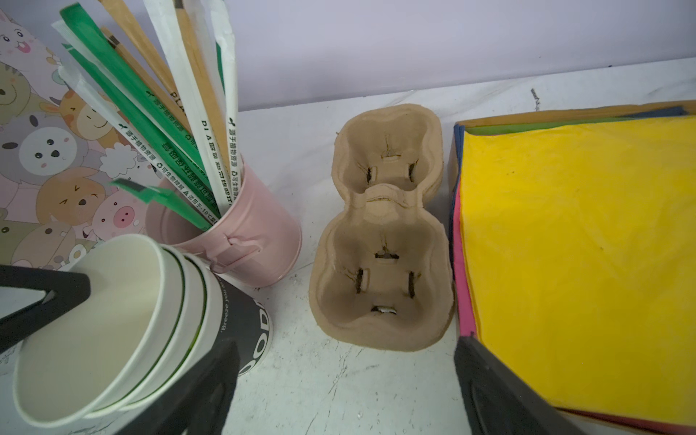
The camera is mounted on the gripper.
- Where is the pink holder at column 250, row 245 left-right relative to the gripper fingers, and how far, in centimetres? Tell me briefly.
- From here, 8.1cm to the left.
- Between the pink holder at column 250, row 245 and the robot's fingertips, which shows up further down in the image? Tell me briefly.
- The robot's fingertips are further down in the image.
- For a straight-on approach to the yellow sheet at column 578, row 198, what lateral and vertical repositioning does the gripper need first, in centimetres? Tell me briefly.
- 17.8cm to the right and 1.4cm up, roughly.
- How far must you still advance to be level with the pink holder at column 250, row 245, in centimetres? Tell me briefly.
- Looks like 11.2cm.
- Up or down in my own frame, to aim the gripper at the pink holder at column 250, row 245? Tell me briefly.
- Go down.
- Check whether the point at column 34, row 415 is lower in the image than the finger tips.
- Yes.
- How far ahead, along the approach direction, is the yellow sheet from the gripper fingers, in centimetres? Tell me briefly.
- The yellow sheet is 11.0cm ahead.
